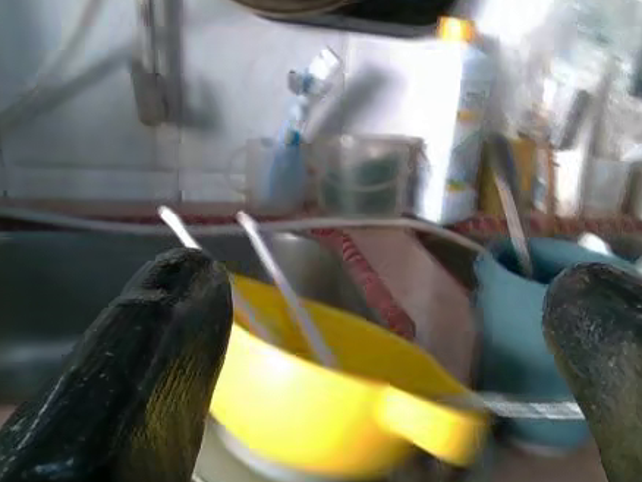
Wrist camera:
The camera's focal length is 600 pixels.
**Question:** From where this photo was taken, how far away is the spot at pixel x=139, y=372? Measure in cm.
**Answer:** 6.7 centimetres.

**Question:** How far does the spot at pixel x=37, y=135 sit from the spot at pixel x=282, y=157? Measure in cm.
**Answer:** 26.8 centimetres.

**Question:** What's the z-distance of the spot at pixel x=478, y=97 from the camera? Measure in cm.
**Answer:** 64.3 centimetres.

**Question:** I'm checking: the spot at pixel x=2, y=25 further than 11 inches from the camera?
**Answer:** Yes.

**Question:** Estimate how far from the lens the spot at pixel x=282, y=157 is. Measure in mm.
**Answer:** 649 millimetres.

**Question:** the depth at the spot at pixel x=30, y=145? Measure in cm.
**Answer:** 65.8 centimetres.

